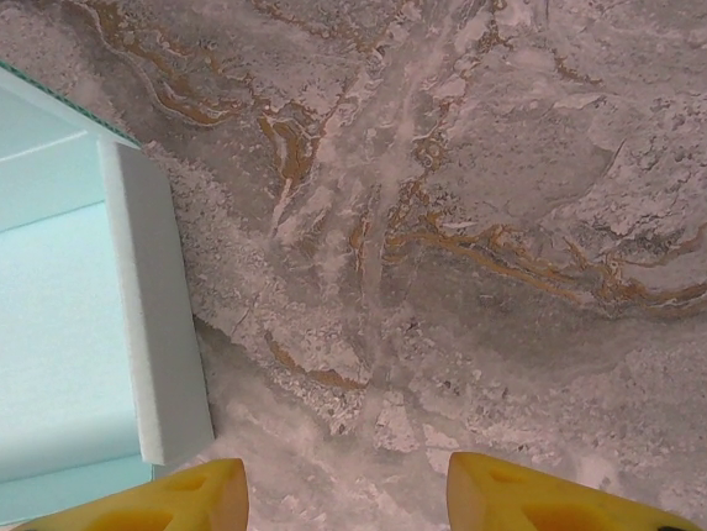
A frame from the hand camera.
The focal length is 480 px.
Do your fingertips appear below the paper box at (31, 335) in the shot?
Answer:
Yes.
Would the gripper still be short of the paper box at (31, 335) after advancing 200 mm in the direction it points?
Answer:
No.
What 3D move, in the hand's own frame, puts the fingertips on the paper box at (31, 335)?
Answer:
Left by 123 mm, down by 22 mm, forward by 94 mm.
